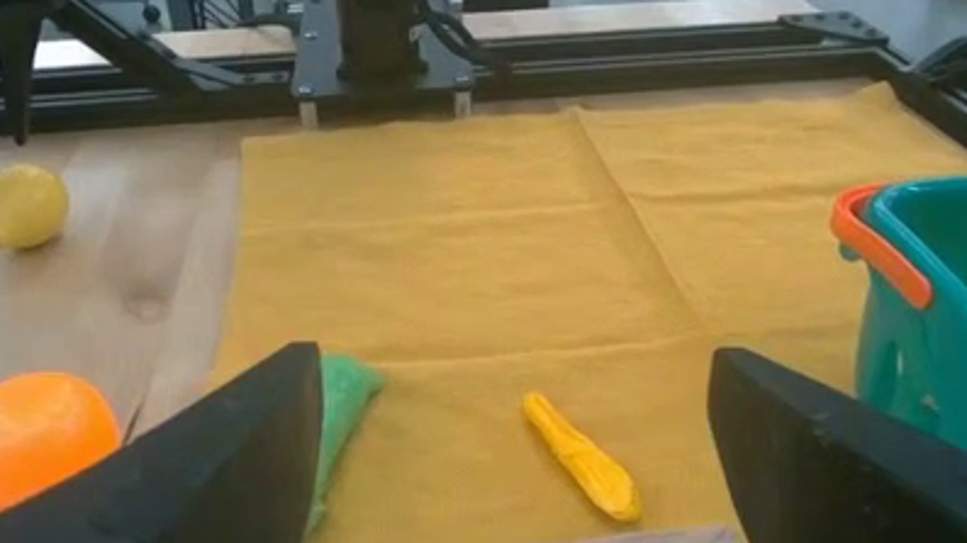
- Does the extended centerline of the gripper come within 4.2 centimeters of the yellow cloth at column 515, row 254?
- no
- Estimate how far from the lens the lemon at column 23, row 198 is.
- 40.7 centimeters
- Align with the lemon at column 23, row 198: left or right?
- left
- The yellow cloth at column 515, row 254: still ahead of the fingertips after they advance 10 centimeters in the direction they face?
- yes
